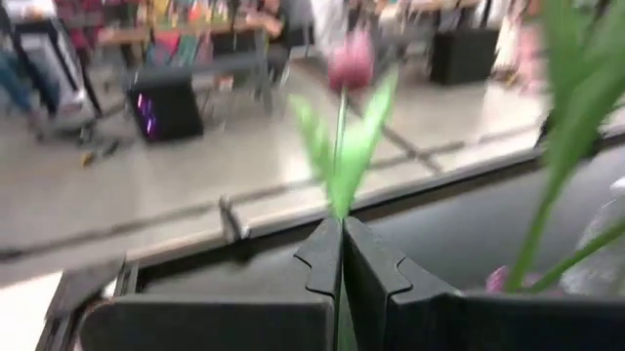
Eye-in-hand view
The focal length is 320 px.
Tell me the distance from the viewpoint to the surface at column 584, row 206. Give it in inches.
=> Around 16.4 inches
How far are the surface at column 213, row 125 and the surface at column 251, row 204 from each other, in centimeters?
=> Around 131.1 centimeters
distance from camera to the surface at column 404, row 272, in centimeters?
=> Around 6.7 centimeters
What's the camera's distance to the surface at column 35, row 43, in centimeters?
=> Around 243.9 centimeters
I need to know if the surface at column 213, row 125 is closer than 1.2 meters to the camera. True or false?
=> False
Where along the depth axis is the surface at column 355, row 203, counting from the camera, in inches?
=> Around 16.9 inches
